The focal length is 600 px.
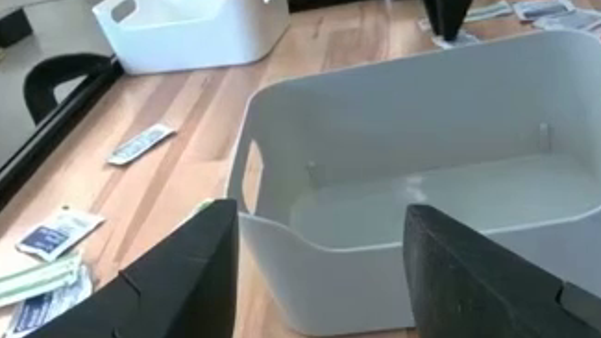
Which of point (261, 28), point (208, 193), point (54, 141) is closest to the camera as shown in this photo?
point (208, 193)

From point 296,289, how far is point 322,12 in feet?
1.670

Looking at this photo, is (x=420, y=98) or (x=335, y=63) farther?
(x=335, y=63)

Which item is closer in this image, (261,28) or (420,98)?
(420,98)

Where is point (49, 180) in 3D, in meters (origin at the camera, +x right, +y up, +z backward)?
(-0.219, -0.009, -0.513)

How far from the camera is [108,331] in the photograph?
61 mm

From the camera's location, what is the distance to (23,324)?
1.180 feet

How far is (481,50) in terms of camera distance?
1.138 ft

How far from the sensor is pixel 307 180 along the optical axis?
399 millimetres

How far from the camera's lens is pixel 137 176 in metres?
0.483

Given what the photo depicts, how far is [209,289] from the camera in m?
0.076

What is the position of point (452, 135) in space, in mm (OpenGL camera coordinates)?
(94, 21, -376)

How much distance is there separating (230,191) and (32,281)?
0.185 m

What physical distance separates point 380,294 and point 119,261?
196mm

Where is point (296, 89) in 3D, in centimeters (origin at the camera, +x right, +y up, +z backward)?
(-0.3, 4.9, -36.6)

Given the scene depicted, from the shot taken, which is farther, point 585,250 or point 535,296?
point 585,250

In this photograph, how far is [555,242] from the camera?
0.247 meters

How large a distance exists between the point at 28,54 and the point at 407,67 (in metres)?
3.562

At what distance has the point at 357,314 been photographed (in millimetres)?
286

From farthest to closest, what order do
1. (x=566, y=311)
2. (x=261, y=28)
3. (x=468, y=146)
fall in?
(x=261, y=28), (x=468, y=146), (x=566, y=311)

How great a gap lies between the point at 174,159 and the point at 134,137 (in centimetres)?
7.2

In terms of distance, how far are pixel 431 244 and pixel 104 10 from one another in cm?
65.8

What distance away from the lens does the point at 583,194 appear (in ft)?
1.123
